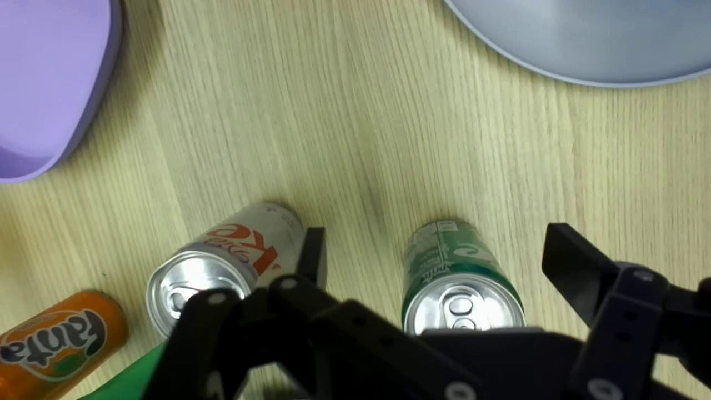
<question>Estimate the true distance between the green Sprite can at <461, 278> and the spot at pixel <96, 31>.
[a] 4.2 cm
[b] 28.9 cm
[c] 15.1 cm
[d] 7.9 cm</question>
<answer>[b]</answer>
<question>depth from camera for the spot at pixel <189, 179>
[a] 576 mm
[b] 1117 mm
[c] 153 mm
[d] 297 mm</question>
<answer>[d]</answer>
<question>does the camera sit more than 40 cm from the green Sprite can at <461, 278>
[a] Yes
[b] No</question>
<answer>[b]</answer>
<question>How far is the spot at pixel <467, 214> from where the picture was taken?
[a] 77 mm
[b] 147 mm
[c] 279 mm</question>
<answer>[c]</answer>
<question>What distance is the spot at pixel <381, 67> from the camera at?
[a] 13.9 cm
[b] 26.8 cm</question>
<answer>[b]</answer>
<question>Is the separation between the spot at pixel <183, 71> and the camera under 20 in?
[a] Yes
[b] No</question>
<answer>[a]</answer>
